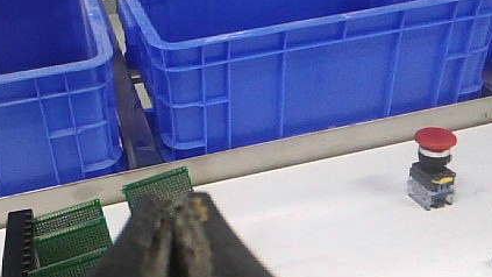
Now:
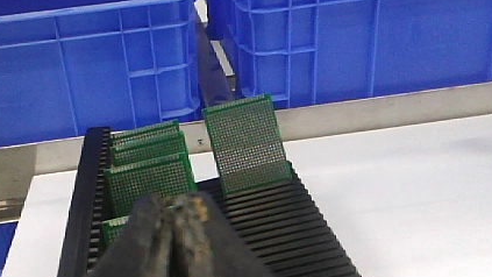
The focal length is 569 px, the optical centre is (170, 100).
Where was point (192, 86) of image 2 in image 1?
[113, 138]
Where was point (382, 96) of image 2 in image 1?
[290, 136]
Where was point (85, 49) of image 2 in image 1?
[2, 115]
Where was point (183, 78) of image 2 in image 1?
[103, 133]
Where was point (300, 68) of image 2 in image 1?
[215, 116]
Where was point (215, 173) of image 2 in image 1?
hidden
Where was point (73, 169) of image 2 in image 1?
out of view
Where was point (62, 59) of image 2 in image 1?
out of view
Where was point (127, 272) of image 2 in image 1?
on the gripper
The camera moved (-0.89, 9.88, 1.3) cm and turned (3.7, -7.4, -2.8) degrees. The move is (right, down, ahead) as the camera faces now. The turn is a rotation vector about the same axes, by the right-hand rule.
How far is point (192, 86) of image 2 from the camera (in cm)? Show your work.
Match in image 1: (113, 138)
Lens distortion: small
Corrected for the turn = (113, 138) rotated by (-3.7, 7.4, 2.8) degrees = (184, 174)
Parallax in y = 174 - 86 = 88 px
Pixels from centre = 174 - 100 = 74 px
Depth = (focal length * move down - pixels from centre * move ahead) / parallax = (569 * 9.88 - 74 * 1.3) / 88 = (5621.72 - 96.2) / 88 = 5525.52 / 88 = 62.8 cm
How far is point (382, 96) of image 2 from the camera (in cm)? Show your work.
Match in image 1: (290, 136)
Lens distortion: small
Corrected for the turn = (290, 136) rotated by (-3.7, 7.4, 2.8) degrees = (368, 183)
Parallax in y = 183 - 96 = 87 px
Pixels from centre = 183 - 100 = 83 px
Depth = (focal length * move down - pixels from centre * move ahead) / parallax = (569 * 9.88 - 83 * 1.3) / 87 = (5621.72 - 107.9) / 87 = 5513.82 / 87 = 63.4 cm
